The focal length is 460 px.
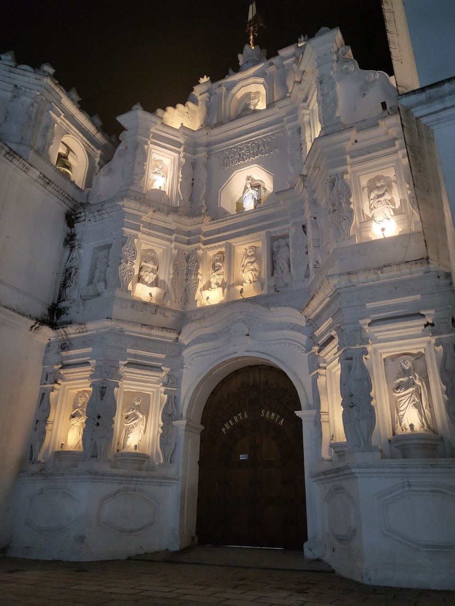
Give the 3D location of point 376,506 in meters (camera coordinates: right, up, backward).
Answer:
(2.03, -2.79, -6.34)

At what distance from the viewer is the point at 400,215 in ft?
27.0

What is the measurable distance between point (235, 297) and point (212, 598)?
6.55 m

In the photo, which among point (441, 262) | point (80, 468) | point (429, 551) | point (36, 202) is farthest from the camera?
point (36, 202)

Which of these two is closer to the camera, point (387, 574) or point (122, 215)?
point (387, 574)

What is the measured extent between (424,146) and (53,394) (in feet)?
27.5

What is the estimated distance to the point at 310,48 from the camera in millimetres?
10469

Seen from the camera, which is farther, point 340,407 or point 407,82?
point 340,407

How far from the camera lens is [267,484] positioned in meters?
9.41

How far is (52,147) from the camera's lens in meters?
12.3

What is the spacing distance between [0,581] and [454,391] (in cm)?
659

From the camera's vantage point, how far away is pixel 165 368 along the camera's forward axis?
32.8ft

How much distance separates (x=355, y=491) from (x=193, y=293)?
585 cm

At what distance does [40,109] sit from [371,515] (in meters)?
11.6

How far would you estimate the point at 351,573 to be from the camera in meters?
6.35

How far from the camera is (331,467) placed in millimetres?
7176

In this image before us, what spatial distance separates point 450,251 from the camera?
20.6 ft

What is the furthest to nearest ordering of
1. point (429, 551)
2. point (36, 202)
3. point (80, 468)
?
point (36, 202), point (80, 468), point (429, 551)

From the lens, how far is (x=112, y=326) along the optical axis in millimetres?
9648

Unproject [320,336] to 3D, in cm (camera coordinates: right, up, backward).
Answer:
(170, -61, -848)

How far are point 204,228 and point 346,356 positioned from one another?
5602 mm

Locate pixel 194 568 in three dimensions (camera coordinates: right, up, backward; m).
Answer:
(-0.53, -4.25, -7.40)

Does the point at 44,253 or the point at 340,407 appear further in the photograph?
the point at 44,253
